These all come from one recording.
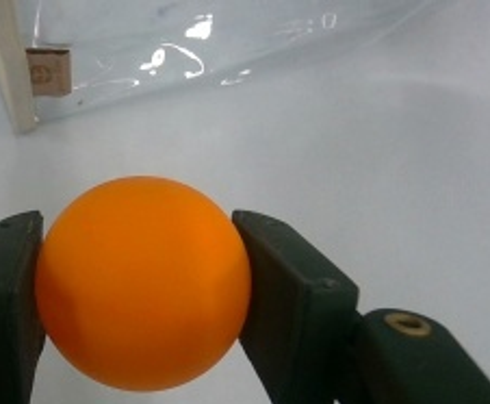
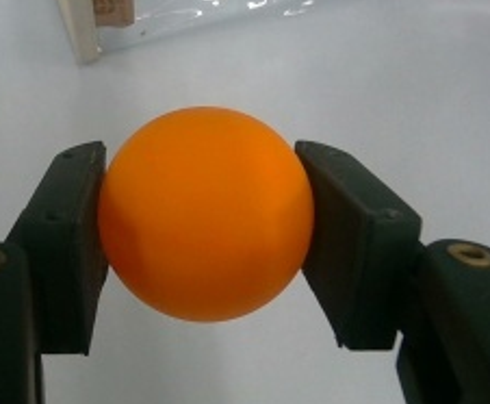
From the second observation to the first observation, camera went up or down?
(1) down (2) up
2

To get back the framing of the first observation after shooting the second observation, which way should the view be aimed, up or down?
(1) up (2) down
1

